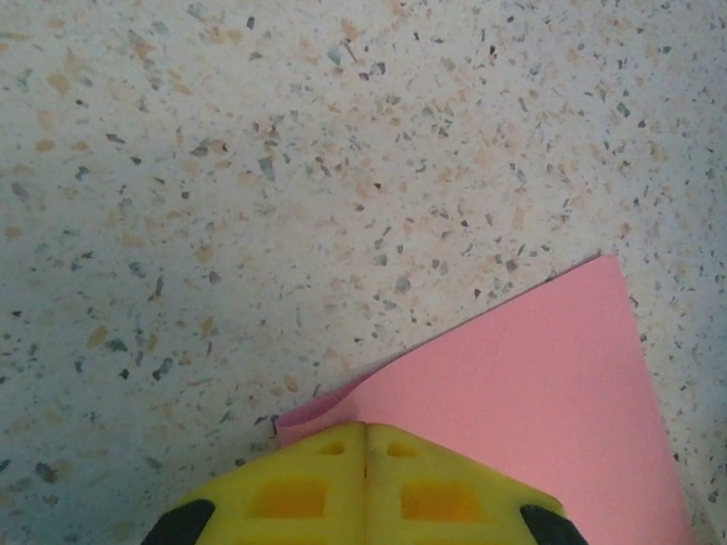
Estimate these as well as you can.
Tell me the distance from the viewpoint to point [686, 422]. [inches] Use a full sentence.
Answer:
Along the camera's viewing axis, point [686, 422] is 5.4 inches out.
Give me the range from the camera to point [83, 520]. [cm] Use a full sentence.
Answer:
The range from the camera to point [83, 520] is 7.6 centimeters.
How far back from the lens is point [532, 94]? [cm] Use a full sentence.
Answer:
The distance from the camera to point [532, 94] is 11.9 centimeters.
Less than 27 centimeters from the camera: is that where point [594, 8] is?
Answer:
Yes
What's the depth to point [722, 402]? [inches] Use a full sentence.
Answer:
The distance from the camera to point [722, 402] is 5.7 inches.
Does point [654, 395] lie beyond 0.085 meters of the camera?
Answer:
Yes
